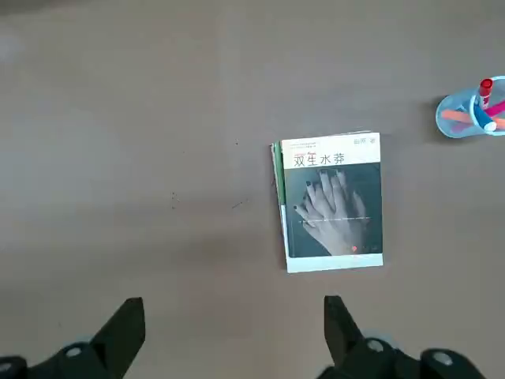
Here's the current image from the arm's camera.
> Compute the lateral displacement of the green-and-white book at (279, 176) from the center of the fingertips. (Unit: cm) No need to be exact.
Probably 5 cm right.
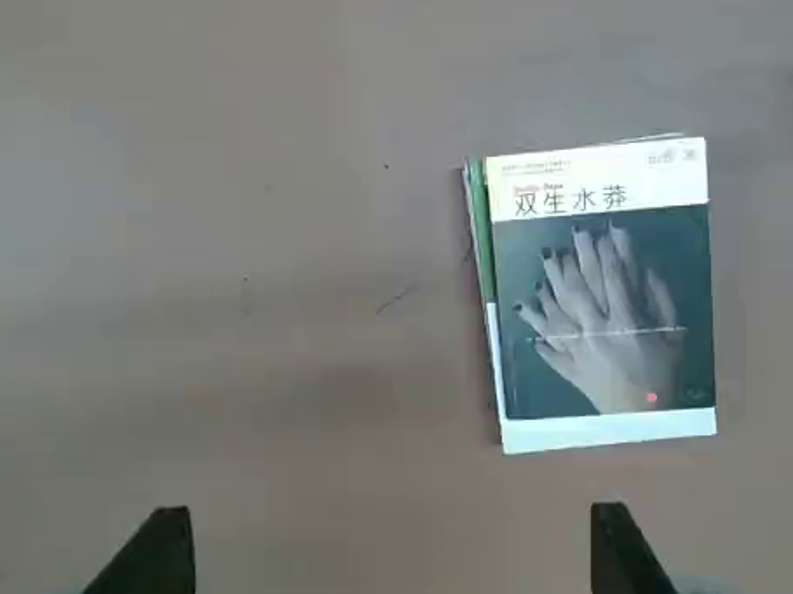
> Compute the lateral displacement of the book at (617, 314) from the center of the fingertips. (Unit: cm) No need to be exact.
Probably 15 cm right.
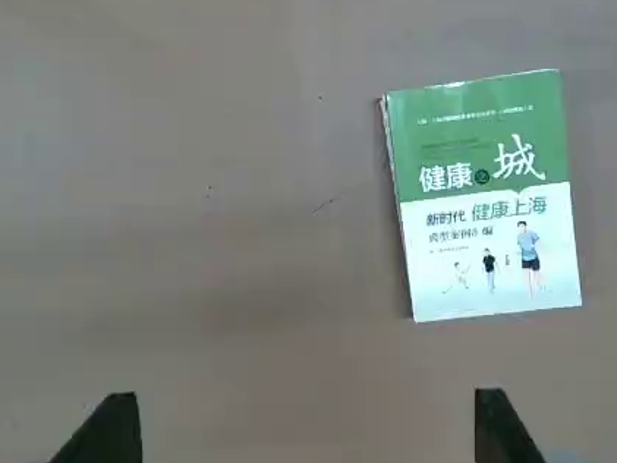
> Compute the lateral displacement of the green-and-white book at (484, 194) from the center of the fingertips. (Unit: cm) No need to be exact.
Probably 15 cm right.
